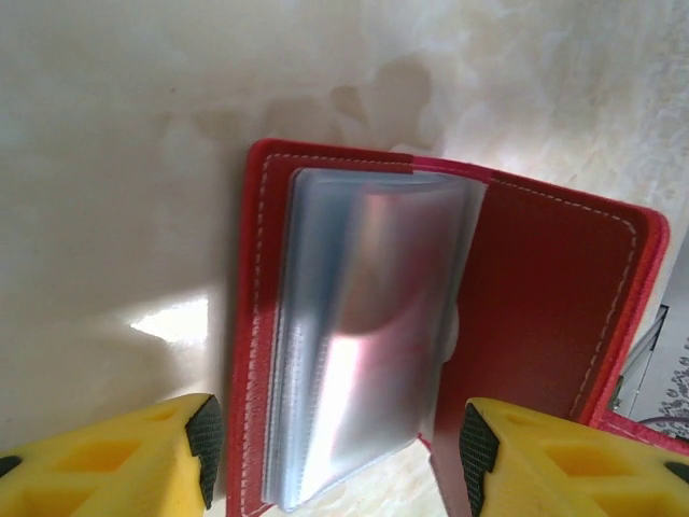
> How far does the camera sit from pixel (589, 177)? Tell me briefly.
The distance between the lens and pixel (589, 177) is 9.5 inches.
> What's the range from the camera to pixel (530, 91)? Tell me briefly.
The distance between the lens and pixel (530, 91) is 6.6 inches.
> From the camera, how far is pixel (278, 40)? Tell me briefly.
From the lens, pixel (278, 40) is about 3.6 inches away.
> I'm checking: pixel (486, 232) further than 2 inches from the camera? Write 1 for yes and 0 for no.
1
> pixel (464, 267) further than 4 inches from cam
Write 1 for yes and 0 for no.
1
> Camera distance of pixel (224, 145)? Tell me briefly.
From the lens, pixel (224, 145) is about 3.5 inches away.
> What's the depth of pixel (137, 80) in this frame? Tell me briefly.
The distance between the lens and pixel (137, 80) is 2.9 inches.
